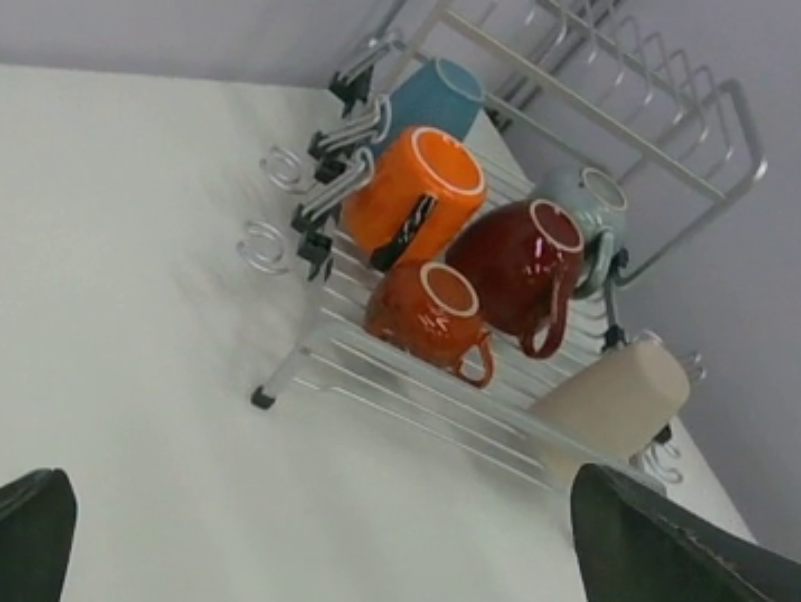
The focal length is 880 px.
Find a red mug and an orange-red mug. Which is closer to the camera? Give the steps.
Red mug: at (522, 254), depth: about 70.7 cm
Orange-red mug: at (423, 309), depth: about 61.0 cm
Depths: 61.0 < 70.7
Closer: orange-red mug
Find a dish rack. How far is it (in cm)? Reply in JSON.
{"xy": [667, 106], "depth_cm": 89.1}
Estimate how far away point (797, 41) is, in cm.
79.6
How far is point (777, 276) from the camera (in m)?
0.838
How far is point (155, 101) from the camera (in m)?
0.736
